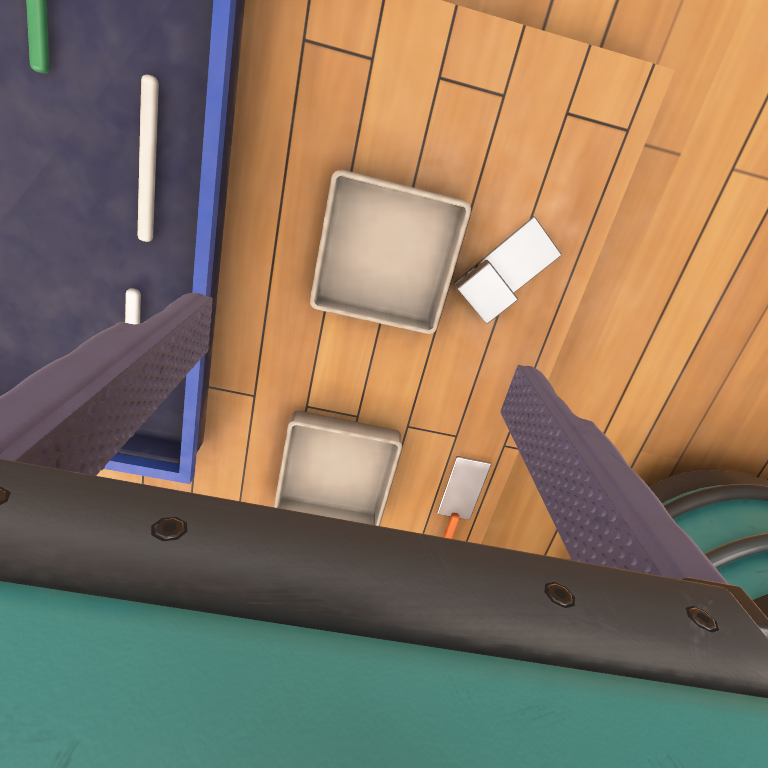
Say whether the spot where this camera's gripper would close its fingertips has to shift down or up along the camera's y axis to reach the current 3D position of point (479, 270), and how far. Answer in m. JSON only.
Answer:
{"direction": "up", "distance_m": 0.099}

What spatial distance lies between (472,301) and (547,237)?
9.7 centimetres

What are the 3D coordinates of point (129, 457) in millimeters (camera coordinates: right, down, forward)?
(-277, 80, 531)

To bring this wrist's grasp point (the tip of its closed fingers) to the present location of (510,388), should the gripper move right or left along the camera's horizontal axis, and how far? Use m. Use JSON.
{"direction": "right", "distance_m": 0.063}

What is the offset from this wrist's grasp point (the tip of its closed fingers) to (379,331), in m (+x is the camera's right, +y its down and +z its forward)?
(0.004, -0.045, 0.318)

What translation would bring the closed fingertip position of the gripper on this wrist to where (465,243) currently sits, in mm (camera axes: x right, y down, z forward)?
(90, -129, 281)

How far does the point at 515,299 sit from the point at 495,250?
0.174ft

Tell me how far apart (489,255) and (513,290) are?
4.5 centimetres

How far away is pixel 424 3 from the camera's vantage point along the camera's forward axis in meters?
0.407

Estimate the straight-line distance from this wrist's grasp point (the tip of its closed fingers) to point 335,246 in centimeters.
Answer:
30.6

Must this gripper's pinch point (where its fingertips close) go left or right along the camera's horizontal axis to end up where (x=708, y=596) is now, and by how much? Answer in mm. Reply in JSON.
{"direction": "right", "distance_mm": 63}

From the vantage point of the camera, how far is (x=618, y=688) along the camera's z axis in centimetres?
6.1

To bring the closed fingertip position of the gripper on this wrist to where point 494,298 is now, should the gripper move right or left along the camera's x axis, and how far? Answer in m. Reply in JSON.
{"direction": "right", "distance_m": 0.118}

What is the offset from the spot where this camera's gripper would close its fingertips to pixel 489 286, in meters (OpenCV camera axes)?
(0.112, -0.085, 0.273)

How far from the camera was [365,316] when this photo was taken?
0.488 metres

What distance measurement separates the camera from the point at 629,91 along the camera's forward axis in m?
0.435

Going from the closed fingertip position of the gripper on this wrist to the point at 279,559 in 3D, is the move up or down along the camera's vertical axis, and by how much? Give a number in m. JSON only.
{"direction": "down", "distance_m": 0.036}

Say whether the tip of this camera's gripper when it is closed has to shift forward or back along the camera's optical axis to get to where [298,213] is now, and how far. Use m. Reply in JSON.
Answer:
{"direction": "forward", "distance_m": 0.267}

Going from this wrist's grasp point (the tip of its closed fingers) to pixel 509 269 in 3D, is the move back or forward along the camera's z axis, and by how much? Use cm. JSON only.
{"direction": "forward", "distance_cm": 28.9}

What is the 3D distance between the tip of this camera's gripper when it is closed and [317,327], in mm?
325
